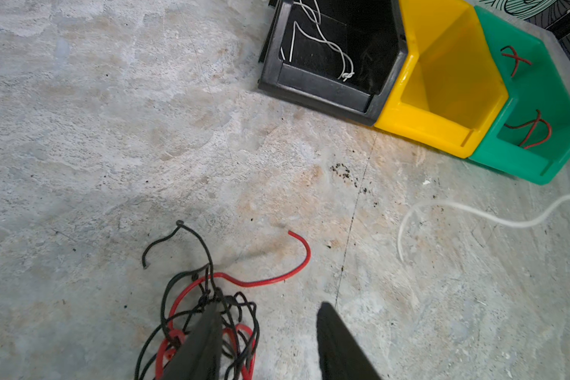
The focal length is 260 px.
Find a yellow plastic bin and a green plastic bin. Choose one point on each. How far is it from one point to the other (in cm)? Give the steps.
Yellow plastic bin: at (448, 96), depth ≈ 31.0 cm
Green plastic bin: at (535, 88), depth ≈ 33.1 cm
Gap across the image ≈ 12.7 cm
Depth gap = 33.1 - 31.0 = 2.1 cm
Distance = sqrt(gap across the image^2 + depth gap^2) = sqrt(12.7^2 + 2.1^2) = 12.9 cm
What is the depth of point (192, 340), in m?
0.072
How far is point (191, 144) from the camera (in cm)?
21.6
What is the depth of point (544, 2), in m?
0.596
